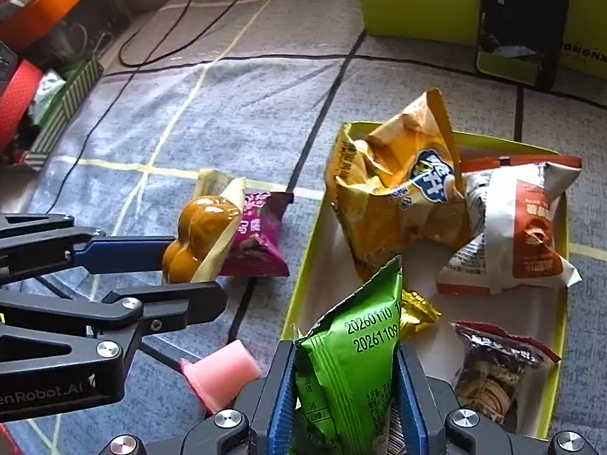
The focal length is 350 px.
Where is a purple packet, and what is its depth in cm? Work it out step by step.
Location: (253, 255)
Opposite edges: (254, 276), (259, 190)
Apparent size = √((259 - 254)² + (276 - 190)²) = 86 px
Real size ≈ 5.8 cm
Distance = focal length · real size / apparent size = 350 · 5.8 / 86 = 23.6 cm
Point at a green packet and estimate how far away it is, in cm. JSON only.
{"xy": [342, 361], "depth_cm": 10.5}
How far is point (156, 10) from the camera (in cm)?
51.4
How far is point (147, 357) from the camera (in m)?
0.244
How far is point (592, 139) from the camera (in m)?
0.232
